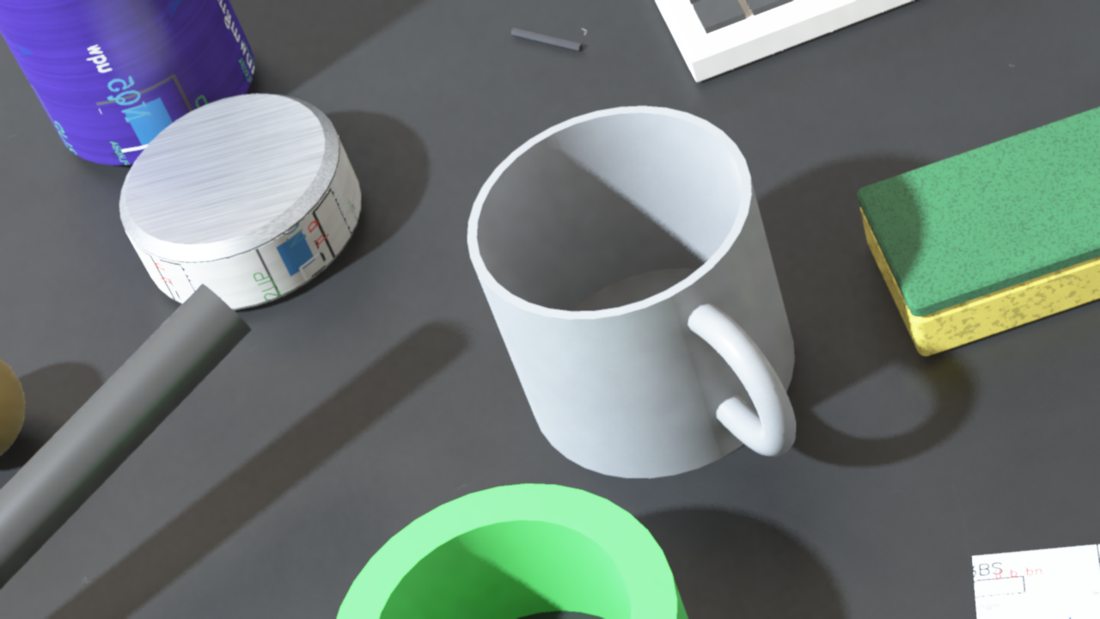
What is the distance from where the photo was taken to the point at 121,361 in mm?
813

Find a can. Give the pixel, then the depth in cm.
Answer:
(241, 199), 80.1 cm

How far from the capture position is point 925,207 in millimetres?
728

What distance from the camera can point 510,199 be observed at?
720mm

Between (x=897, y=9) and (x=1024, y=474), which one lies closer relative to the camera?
(x=1024, y=474)

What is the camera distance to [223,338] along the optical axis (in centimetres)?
71.3

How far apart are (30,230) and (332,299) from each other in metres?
0.14

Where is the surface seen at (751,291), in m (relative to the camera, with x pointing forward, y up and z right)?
(0.685, 0.005, 0.062)

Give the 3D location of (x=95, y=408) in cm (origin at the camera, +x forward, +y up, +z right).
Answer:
(70.5, -3.1, -14.4)

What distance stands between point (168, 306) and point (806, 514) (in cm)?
26.6

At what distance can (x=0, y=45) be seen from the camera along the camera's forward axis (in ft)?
3.15

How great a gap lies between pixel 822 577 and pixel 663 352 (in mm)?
84

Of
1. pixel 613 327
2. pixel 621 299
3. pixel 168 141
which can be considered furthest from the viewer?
pixel 168 141

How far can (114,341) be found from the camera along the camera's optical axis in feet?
2.69

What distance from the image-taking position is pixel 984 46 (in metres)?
0.81

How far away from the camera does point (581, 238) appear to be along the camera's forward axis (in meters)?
0.75

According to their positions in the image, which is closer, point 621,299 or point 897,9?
point 621,299

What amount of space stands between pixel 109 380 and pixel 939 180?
27.8 centimetres
